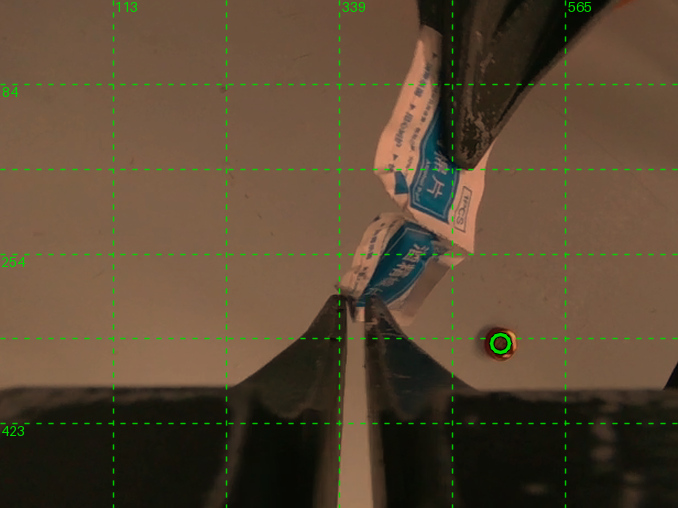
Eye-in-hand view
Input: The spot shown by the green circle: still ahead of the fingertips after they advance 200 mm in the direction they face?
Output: no
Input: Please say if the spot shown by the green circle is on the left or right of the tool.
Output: right
